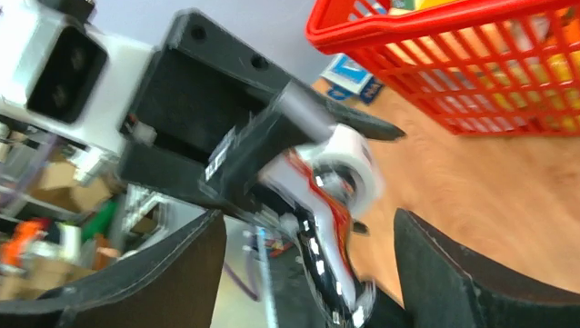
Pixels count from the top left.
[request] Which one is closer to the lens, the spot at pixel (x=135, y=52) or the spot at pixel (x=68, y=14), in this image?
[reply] the spot at pixel (x=68, y=14)
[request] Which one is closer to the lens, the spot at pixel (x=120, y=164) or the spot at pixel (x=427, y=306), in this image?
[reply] the spot at pixel (x=427, y=306)
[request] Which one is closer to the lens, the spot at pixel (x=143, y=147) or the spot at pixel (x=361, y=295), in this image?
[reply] the spot at pixel (x=361, y=295)
